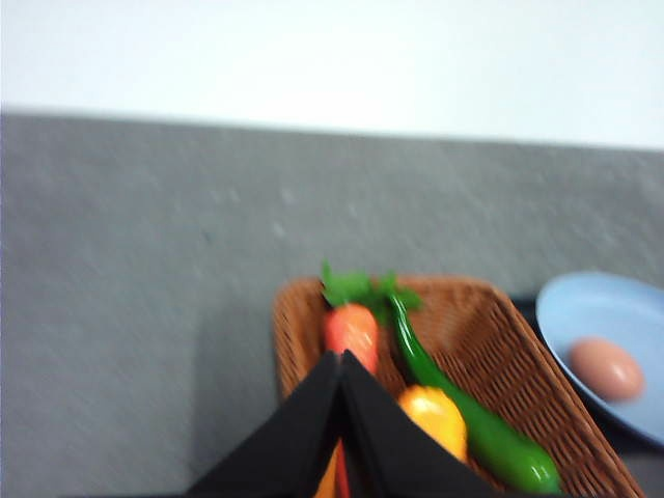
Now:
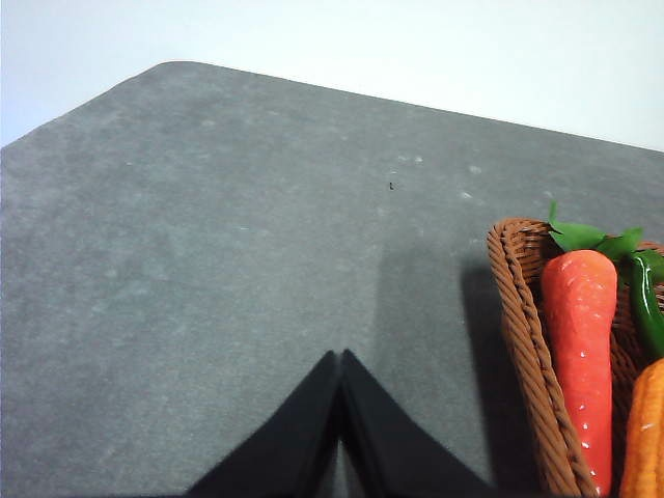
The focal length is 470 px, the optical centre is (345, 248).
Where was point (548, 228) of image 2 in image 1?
[321, 288]
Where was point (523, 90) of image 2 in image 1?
[327, 102]
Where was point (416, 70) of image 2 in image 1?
[223, 92]
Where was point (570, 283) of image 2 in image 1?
[336, 339]
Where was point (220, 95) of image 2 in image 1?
[11, 153]
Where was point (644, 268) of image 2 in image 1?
[400, 308]
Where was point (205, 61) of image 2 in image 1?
out of view
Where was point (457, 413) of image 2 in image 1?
hidden
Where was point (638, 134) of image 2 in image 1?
[431, 127]
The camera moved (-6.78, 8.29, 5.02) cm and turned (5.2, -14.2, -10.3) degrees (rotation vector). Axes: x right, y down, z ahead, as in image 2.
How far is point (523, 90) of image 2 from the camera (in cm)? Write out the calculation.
Match in image 1: (327, 102)
Lens distortion: small
Corrected for the turn = (327, 102) rotated by (-5.2, 14.2, 10.3) degrees = (466, 154)
Shift in y = 154 - 90 = 64 px
Pixels from centre = 154 - 248 = -94 px
Depth = (focal length × move down - pixels from centre × move ahead) / shift = (470 × 8.29 - (-94) × 5.02) / 64 = (3896.3 - (-471.88)) / 64 = 4368.18 / 64 = 68.3 cm
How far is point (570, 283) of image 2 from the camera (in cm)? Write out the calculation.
Match in image 1: (336, 339)
Lens distortion: small
Corrected for the turn = (336, 339) rotated by (-5.2, 14.2, 10.3) degrees = (434, 394)
Shift in x = 434 - 570 = -136 px
Pixels from centre = 434 - 345 = 89 px
Depth = (focal length × move right - pixels from centre × move ahead) / shift = (470 × (-6.78) - 89 × 5.02) / (-136) = (-3186.6 - 446.78) / (-136) = -3633.38 / (-136) = 26.7 cm
